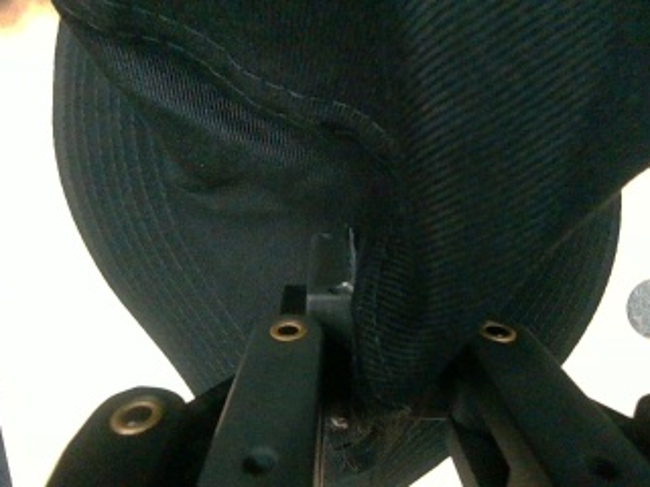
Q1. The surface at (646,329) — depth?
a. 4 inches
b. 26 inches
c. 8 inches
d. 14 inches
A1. d

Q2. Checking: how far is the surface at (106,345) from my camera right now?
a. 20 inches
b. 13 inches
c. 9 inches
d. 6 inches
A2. b

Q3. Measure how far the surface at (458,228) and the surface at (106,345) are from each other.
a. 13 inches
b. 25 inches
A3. a

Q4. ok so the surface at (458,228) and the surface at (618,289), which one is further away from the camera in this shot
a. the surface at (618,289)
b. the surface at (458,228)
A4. a

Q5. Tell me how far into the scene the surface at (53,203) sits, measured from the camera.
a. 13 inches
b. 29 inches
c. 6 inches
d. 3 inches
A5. a

